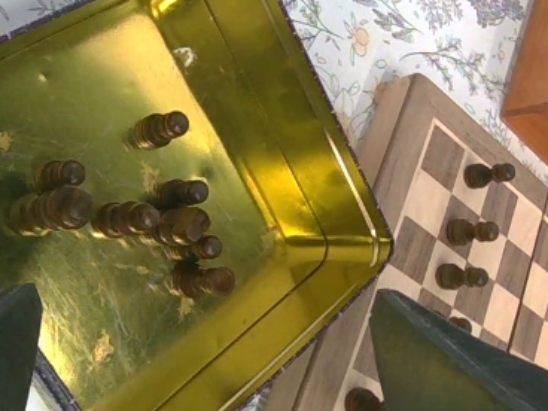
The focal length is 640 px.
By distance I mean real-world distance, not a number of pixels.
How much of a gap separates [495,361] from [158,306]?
0.703 ft

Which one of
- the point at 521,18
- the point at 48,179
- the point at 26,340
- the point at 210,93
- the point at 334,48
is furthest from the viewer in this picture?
the point at 521,18

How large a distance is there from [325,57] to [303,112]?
80mm

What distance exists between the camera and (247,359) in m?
0.291

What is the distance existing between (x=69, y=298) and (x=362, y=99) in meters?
0.212

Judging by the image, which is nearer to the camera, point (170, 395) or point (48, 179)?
point (48, 179)

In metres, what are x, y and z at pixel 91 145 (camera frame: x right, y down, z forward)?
(-0.082, -0.027, 0.280)

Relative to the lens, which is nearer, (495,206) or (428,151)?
(428,151)

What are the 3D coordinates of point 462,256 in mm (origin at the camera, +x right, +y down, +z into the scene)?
(112, 31, 396)

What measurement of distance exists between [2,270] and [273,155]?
0.144 meters

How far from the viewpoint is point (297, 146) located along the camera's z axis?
321mm

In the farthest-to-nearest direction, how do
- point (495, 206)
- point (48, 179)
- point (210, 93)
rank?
1. point (495, 206)
2. point (210, 93)
3. point (48, 179)

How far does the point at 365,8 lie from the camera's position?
395 mm

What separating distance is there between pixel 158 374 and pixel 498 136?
303 millimetres

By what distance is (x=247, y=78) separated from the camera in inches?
12.58

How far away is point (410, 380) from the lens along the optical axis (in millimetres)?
122

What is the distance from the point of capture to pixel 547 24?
0.481 meters

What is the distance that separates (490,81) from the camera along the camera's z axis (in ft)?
1.528

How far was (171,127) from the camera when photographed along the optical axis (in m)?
0.282

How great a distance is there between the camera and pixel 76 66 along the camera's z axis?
27.8cm

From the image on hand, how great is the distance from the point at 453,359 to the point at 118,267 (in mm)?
207

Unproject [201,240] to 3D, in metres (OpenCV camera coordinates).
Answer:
(-0.033, 0.016, 0.287)

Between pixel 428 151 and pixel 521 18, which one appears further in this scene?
pixel 521 18
